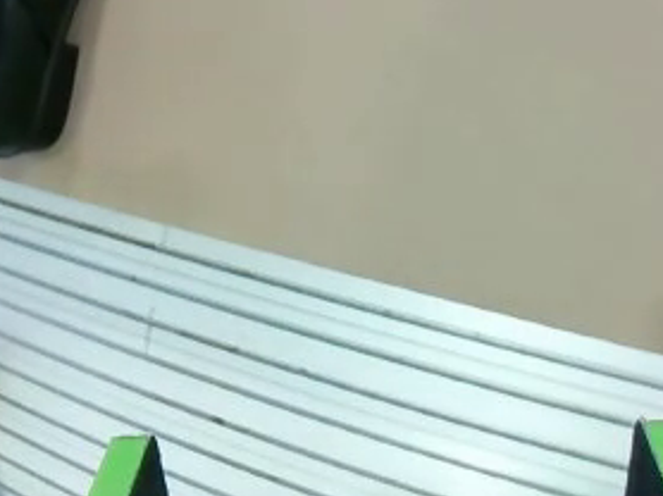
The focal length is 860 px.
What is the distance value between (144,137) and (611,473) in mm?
372

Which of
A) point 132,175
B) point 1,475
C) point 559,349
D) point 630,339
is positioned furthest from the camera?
point 1,475

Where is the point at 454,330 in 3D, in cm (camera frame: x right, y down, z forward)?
(8.3, 5.7, 58.8)

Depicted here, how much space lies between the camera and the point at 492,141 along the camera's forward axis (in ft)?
1.403

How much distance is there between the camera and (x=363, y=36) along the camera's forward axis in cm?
45.2

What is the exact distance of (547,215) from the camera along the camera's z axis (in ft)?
1.376

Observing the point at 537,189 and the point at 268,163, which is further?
the point at 268,163

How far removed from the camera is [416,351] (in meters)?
0.602

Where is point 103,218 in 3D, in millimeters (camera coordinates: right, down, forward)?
(-191, -24, 710)

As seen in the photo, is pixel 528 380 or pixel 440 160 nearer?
pixel 440 160

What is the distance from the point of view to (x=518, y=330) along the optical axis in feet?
1.868

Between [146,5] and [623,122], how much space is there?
0.290 metres

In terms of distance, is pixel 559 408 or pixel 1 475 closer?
pixel 559 408

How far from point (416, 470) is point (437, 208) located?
24.4 cm

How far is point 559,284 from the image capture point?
41.9 cm

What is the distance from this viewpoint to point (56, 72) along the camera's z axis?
50.6 cm

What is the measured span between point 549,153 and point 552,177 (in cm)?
1.2

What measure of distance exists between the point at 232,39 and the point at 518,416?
1.015ft

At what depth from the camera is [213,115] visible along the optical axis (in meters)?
0.494

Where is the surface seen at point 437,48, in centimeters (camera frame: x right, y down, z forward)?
(5.4, -10.2, 43.5)

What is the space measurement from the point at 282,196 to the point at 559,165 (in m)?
0.154

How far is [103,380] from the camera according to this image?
0.724m

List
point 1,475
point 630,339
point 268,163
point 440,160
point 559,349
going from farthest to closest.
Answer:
point 1,475 → point 559,349 → point 268,163 → point 440,160 → point 630,339
